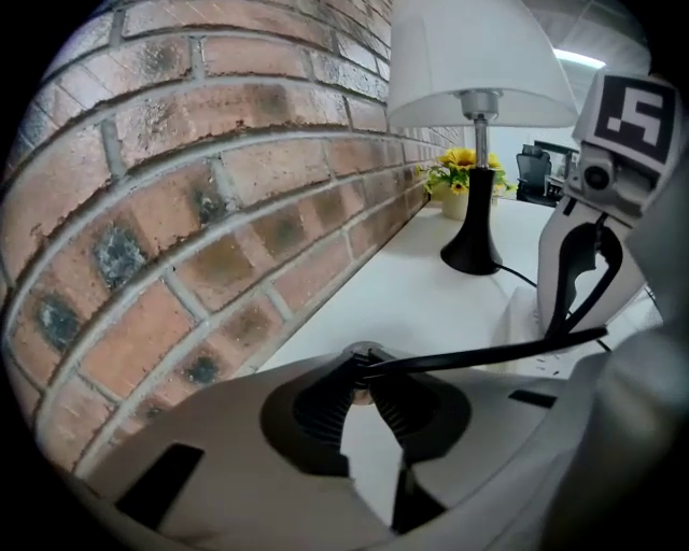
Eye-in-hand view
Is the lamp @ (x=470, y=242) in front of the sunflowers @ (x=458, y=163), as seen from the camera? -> yes
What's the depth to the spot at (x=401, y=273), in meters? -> 0.226m
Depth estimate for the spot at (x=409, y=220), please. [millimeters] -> 397mm
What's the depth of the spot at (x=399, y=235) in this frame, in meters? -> 0.328m
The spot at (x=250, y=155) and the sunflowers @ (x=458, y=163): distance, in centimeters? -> 37.5cm
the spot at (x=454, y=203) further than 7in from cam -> yes
